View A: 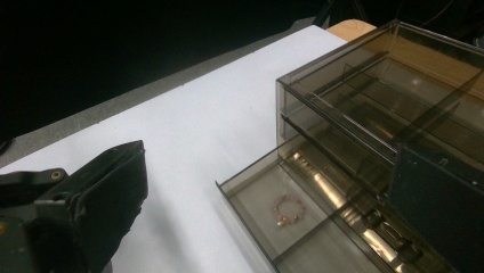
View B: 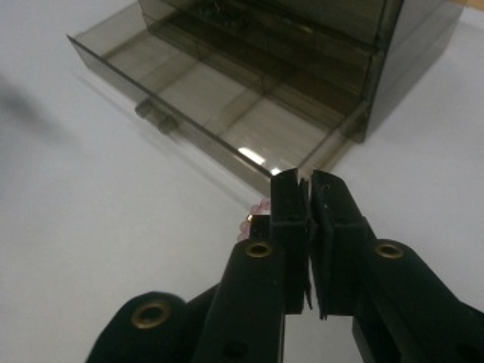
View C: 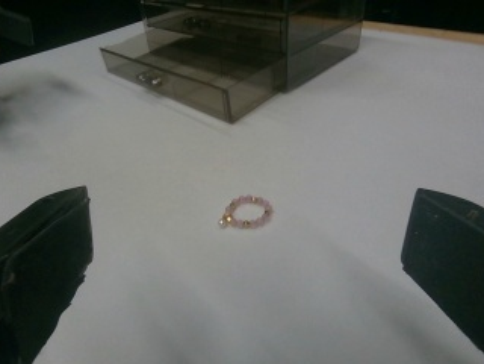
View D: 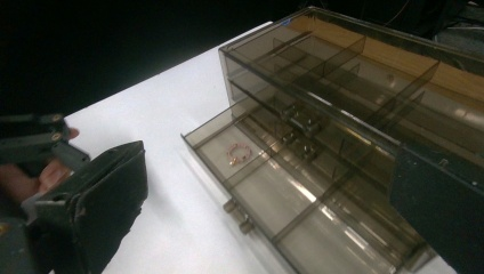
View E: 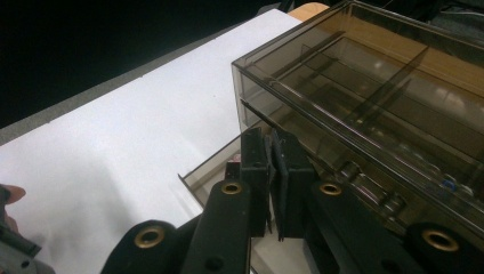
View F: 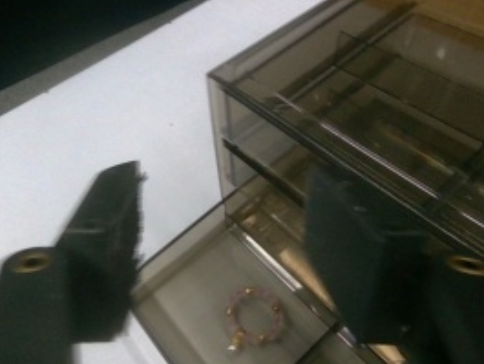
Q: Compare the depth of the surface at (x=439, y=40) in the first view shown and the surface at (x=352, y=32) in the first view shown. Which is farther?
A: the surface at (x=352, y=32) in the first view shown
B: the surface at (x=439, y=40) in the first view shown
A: A
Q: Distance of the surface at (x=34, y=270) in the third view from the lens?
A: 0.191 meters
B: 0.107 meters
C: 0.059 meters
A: C
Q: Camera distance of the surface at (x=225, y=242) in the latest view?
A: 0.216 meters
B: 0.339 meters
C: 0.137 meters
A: A
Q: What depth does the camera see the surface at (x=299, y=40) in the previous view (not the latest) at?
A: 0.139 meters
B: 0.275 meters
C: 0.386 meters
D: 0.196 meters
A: D
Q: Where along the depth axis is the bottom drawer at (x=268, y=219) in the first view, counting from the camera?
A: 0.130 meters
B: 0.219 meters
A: B
